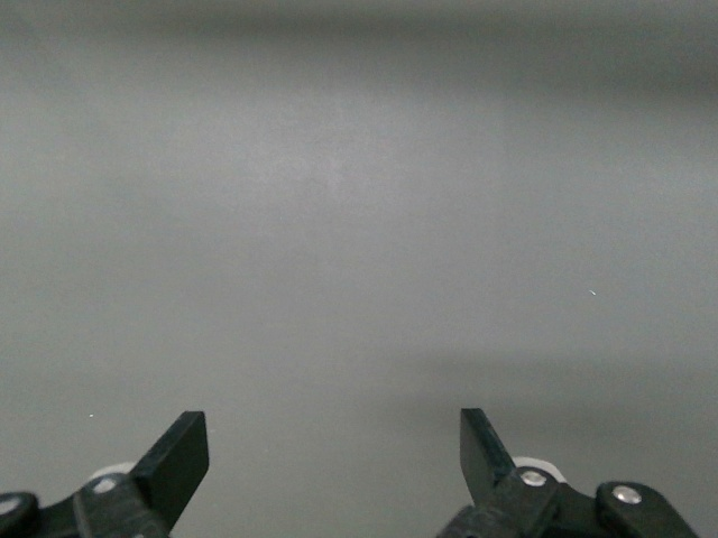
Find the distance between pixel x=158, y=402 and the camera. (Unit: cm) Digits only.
62.1
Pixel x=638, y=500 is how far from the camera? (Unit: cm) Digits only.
9.4
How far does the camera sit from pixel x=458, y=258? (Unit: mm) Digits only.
564
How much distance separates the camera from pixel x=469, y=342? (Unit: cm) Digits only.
57.1
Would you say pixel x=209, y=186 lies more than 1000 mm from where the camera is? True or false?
false
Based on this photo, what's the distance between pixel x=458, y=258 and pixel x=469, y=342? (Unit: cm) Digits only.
11.2
